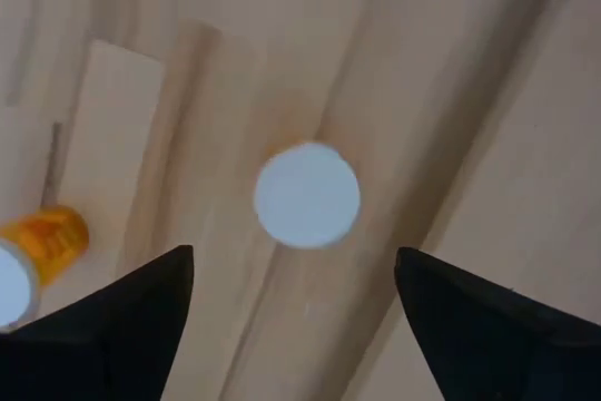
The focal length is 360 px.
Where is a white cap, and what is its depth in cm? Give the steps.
Pixel: (307, 194)
Opposite edges: (260, 221), (354, 174)
Apparent span = √((354 - 260)² + (221 - 174)²) = 105 px
Real span ≈ 4.5 cm
Distance from the camera = focal length × real span / apparent span = 360 × 4.5 / 105 = 15.4 cm
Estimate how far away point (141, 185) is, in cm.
21.9
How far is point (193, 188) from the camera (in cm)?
22.1
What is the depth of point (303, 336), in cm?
25.1
